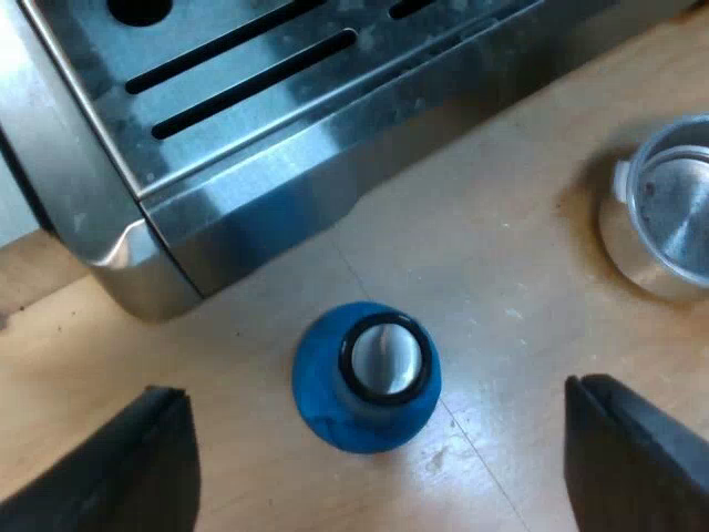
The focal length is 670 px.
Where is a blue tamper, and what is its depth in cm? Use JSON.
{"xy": [368, 365], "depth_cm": 16.8}
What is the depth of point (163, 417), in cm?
10.3
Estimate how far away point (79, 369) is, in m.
0.229
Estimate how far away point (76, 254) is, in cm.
18.7
